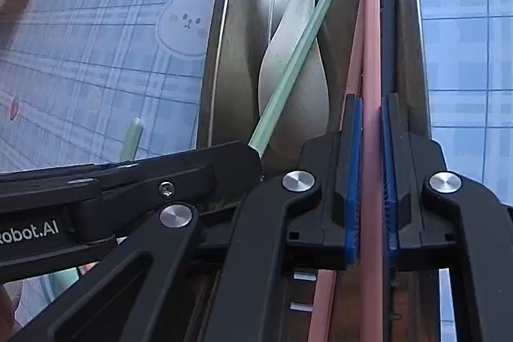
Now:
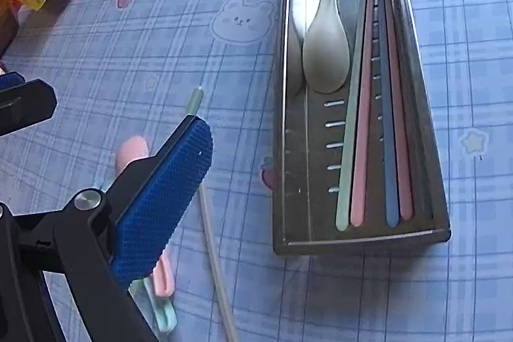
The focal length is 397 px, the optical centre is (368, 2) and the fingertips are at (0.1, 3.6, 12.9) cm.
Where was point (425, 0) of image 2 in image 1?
[457, 2]
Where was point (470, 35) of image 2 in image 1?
out of view
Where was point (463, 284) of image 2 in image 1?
out of view
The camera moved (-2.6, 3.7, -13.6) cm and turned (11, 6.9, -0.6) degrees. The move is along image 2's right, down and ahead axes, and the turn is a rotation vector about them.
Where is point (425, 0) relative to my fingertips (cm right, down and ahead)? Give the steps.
In image 1: (457, 2)
Lens distortion: small
With the camera's turn undone = (457, 2) rotated by (-11, -6.9, 0.6) degrees = (409, 79)
Shift in y = 79 − 0 = 79 px
Pixels from centre = 79 − 2 = 77 px
Depth = (focal length × move down − pixels from centre × move ahead) ÷ shift = (397 × 3.7 − 77 × (-13.6)) ÷ 79 = (1468.9 − (-1047.2)) ÷ 79 = 2516.1 ÷ 79 = 31.8 cm
Right of the camera = (x − centre x) × depth ÷ focal length = (425 − 368) × 31.8 ÷ 397 = 4.6 cm
Down from the camera = (y − centre y) × depth ÷ focal length = (0 − 2) × 31.8 ÷ 397 = -0.2 cm
Offset = (right, down, depth) − fingertips = (4.6, -0.2, 31.8) − (0.1, 3.6, 12.9) = (4.5, -3.8, 18.9) cm
Would the fingertips close on that exact spot? no
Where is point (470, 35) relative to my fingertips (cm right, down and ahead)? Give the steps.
In image 1: out of view, so can't triangulate
Depth by eye ≈ 29.2 cm
Right of the camera ≈ 7.7 cm
Down from the camera ≈ 2.5 cm
Offset = (right, down, depth) − fingertips = (7.7, 2.5, 29.2) − (0.1, 3.6, 12.9) = (7.6, -1.1, 16.3) cm
Would the fingertips close on that exact spot? no
